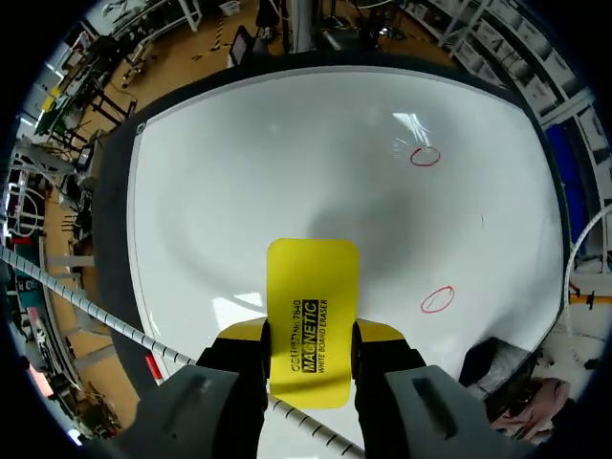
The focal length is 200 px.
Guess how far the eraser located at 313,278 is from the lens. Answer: 0.097 m
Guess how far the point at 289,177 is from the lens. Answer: 0.189 m
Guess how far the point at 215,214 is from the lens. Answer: 0.185 m
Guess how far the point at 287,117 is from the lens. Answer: 0.196 m
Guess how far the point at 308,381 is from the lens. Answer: 0.086 m
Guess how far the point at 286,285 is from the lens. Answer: 0.095 m
